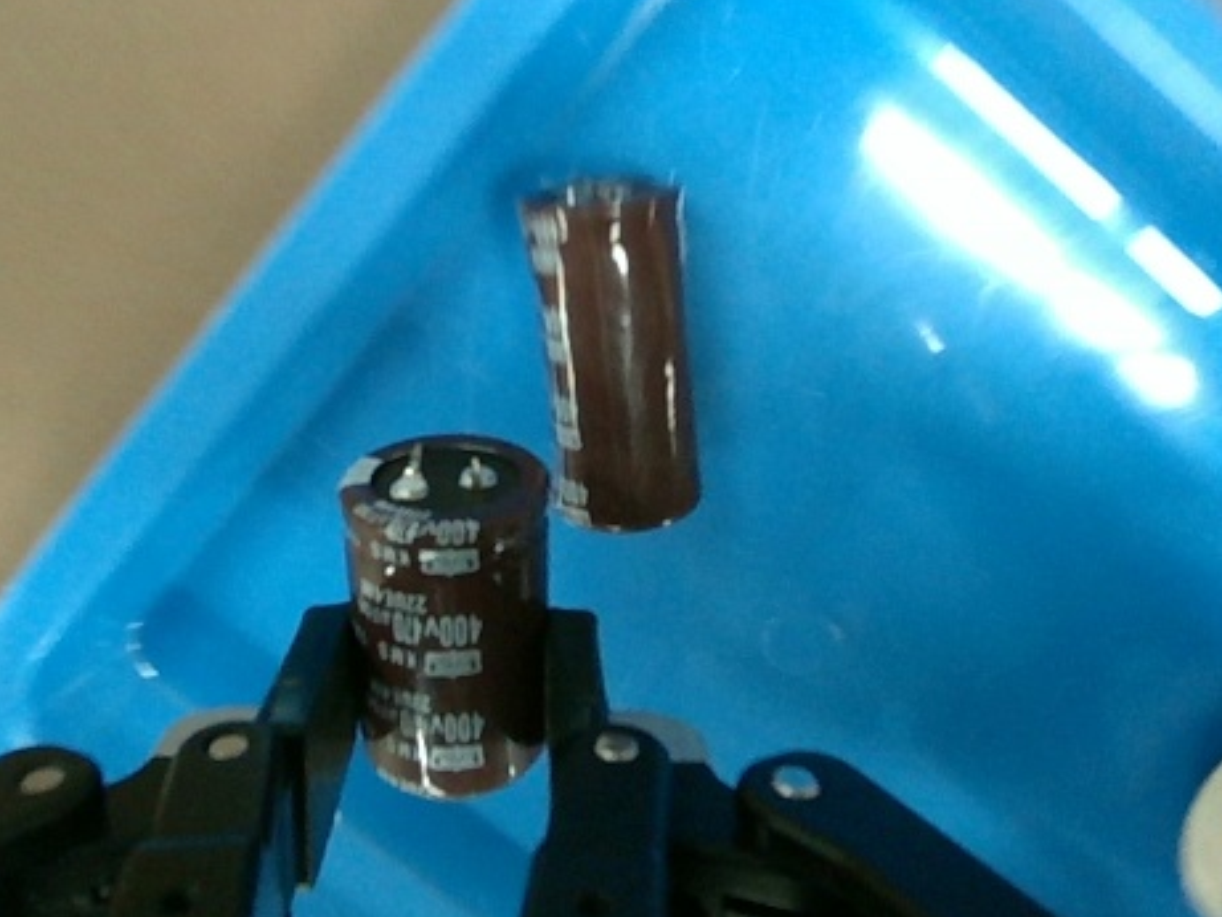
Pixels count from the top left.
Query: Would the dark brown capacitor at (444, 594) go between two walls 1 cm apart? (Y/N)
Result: N
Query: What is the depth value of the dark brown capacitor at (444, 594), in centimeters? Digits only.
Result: 13.2
